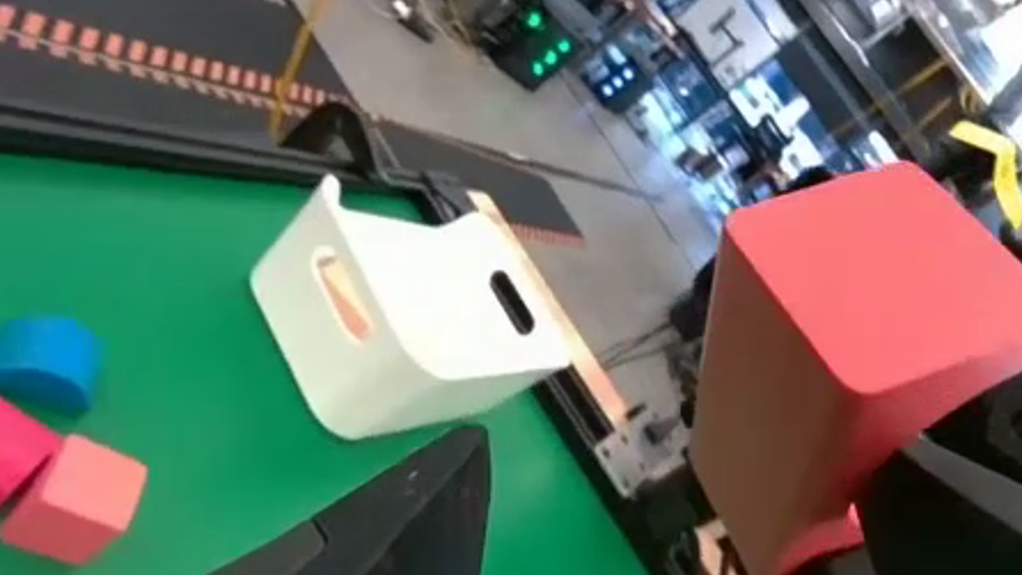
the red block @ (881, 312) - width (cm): 3
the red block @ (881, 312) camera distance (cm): 8
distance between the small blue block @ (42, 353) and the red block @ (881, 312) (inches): 13
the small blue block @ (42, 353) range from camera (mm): 288
